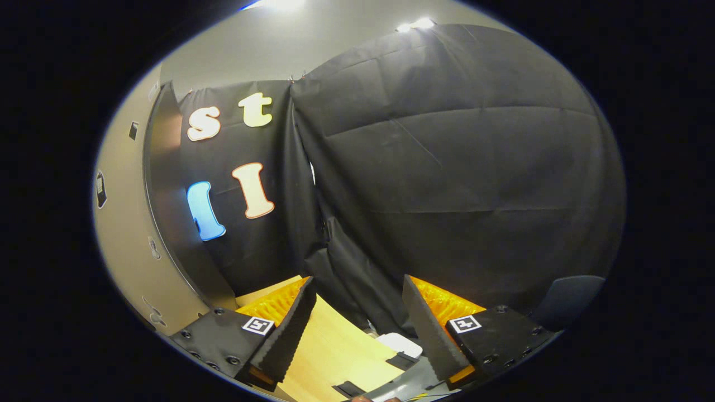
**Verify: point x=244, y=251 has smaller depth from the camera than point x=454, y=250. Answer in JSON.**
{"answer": false}

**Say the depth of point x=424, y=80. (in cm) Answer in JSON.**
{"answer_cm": 39.6}

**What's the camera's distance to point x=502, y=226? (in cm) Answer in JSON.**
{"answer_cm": 37.3}

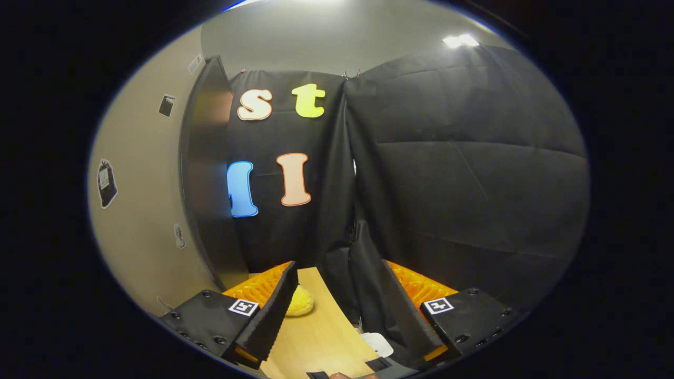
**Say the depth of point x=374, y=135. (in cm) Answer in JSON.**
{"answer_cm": 69.6}

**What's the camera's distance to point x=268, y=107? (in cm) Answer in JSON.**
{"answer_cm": 71.1}

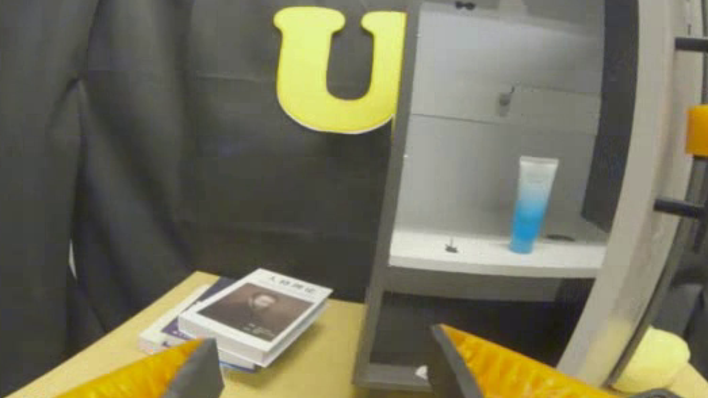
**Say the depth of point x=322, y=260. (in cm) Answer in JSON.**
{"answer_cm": 113.4}

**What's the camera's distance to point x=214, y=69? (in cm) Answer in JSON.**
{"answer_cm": 103.0}

